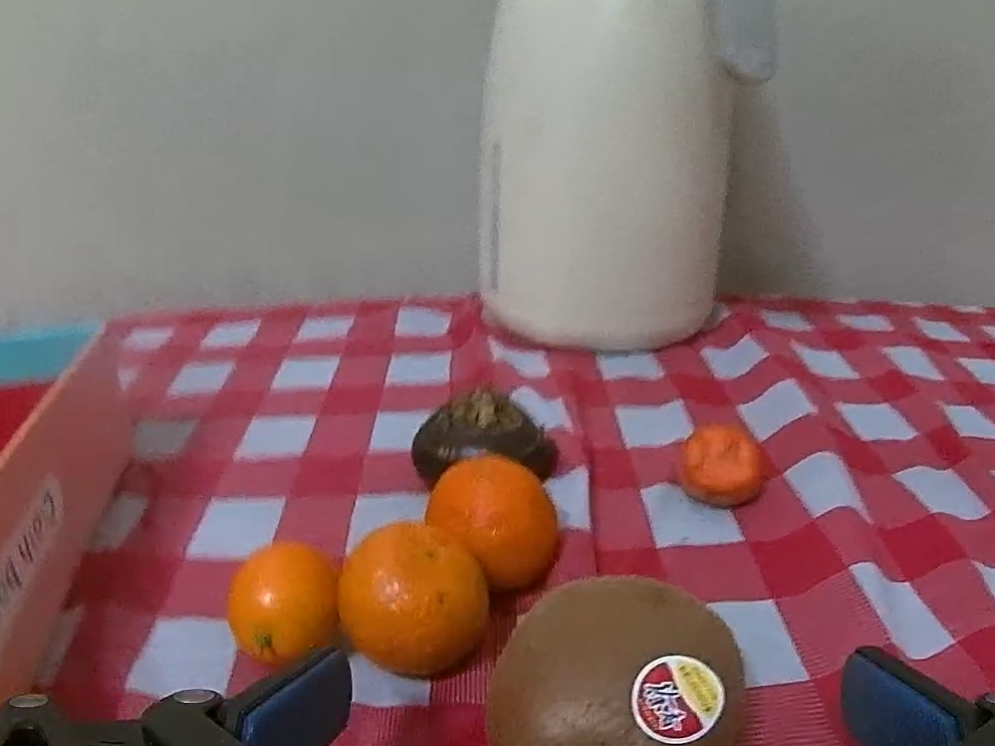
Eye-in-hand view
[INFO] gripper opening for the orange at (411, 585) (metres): 0.036
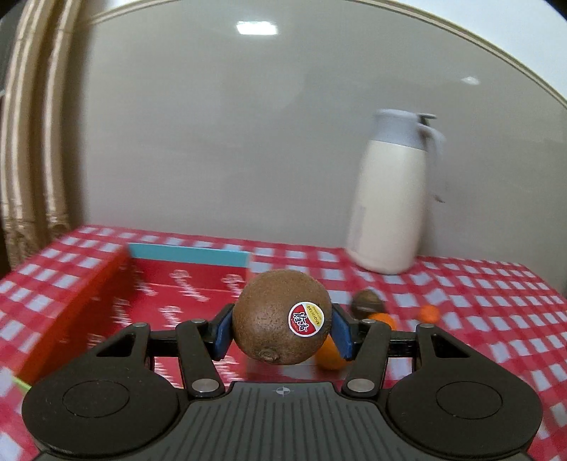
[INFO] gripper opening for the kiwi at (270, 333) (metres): 0.046
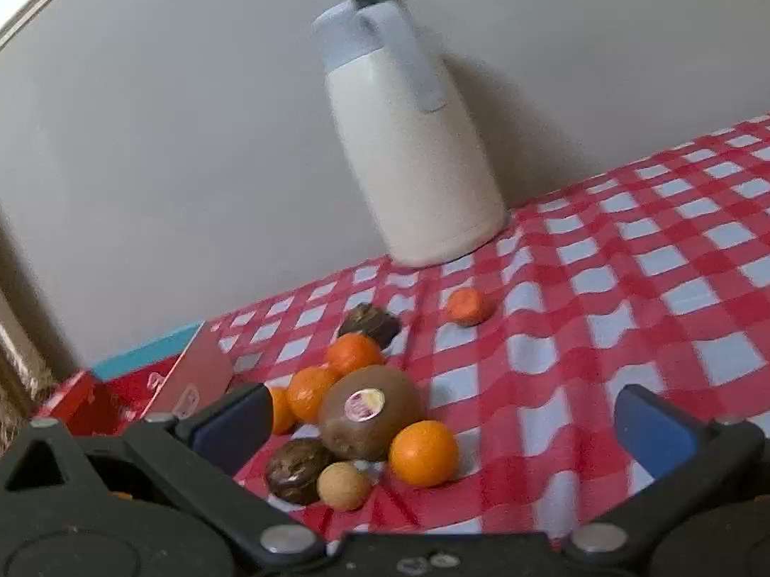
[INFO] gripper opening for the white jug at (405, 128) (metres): 0.116
